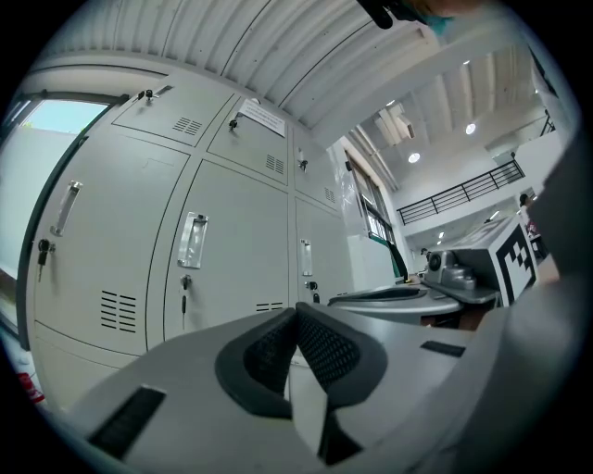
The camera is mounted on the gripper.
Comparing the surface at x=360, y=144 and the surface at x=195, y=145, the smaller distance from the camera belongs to the surface at x=195, y=145.
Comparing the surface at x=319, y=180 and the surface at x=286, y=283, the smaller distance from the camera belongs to the surface at x=286, y=283.
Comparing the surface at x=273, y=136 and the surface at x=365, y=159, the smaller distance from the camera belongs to the surface at x=273, y=136.
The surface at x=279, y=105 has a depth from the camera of 51.3 inches.
